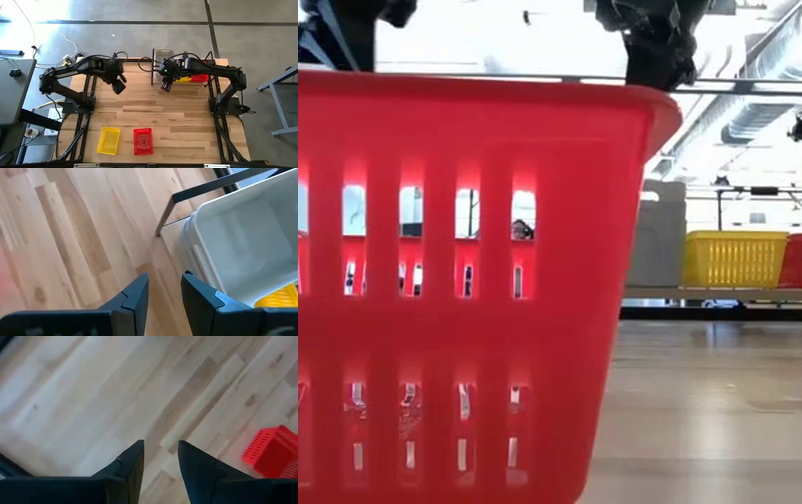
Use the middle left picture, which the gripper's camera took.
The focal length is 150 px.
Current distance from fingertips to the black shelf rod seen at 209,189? 132 mm
